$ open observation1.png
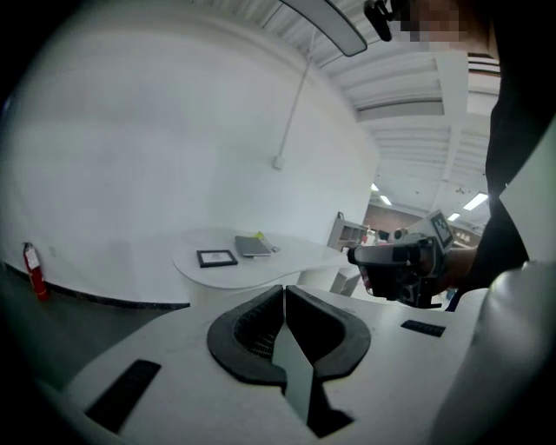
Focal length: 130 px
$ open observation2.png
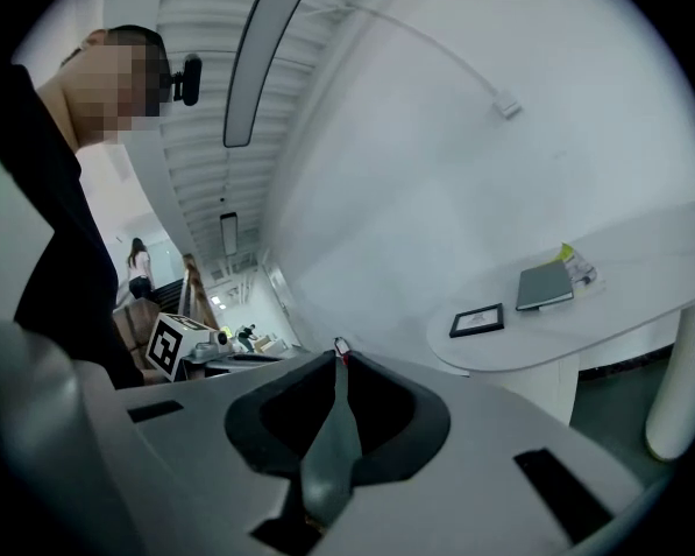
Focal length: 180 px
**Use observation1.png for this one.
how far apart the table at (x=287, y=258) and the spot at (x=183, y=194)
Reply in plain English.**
They're about 0.761 meters apart.

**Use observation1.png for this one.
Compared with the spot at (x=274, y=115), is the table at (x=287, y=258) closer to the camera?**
yes

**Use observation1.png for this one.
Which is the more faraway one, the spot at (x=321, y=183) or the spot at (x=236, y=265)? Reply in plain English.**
The spot at (x=321, y=183).

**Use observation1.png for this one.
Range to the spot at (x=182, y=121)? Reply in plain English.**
It's 0.570 meters away.

